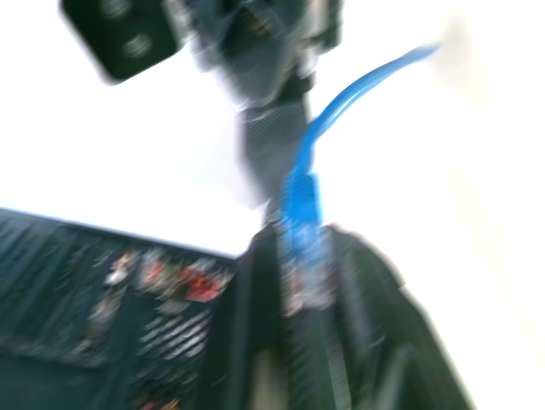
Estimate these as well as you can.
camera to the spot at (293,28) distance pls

3.6 in

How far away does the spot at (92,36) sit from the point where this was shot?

5.0 in

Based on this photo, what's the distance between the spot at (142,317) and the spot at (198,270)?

2.6 in

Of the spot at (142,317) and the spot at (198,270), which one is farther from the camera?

the spot at (198,270)

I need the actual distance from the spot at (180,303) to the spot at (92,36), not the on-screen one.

8.6 in

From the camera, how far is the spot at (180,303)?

11.5 in

